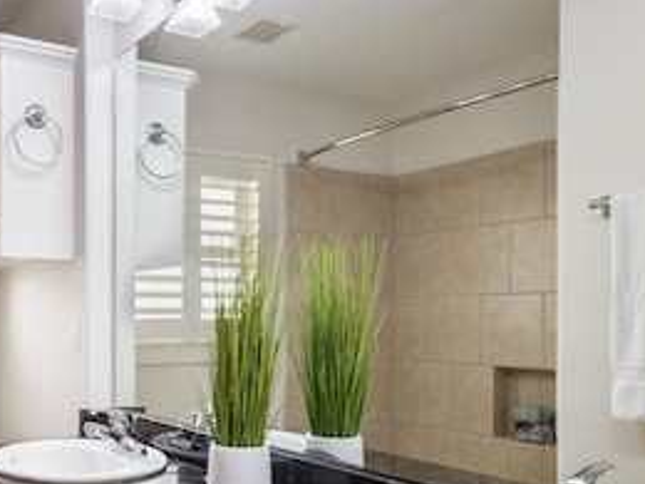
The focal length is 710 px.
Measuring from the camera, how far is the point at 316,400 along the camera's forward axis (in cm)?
147

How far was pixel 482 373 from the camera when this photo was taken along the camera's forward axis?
4.04ft

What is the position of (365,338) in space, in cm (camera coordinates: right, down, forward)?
(7, 19, 139)

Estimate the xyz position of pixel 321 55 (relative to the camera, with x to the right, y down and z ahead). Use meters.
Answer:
(-0.02, -0.39, 1.59)

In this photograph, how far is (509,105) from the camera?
124 cm

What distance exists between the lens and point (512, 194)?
1.21 m

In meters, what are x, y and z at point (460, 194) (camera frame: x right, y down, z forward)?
(0.21, -0.07, 1.27)

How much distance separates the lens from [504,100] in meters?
1.25

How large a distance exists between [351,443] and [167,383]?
747mm

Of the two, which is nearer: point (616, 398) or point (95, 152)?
point (616, 398)

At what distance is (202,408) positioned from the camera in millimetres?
1660

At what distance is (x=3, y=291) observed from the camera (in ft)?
9.21

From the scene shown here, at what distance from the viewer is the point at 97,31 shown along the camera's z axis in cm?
229

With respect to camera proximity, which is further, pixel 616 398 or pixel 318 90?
pixel 318 90

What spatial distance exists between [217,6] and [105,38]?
60 cm

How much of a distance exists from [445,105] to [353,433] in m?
0.63

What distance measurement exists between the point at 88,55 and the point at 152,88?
30 cm

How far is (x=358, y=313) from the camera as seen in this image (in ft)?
4.58

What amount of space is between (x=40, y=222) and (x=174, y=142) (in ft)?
1.75

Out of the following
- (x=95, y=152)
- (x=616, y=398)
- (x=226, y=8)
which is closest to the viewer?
(x=616, y=398)

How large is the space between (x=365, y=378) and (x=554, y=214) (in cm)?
46

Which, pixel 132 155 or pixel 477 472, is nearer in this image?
pixel 477 472

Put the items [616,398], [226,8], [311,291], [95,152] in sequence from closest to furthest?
[616,398], [311,291], [226,8], [95,152]
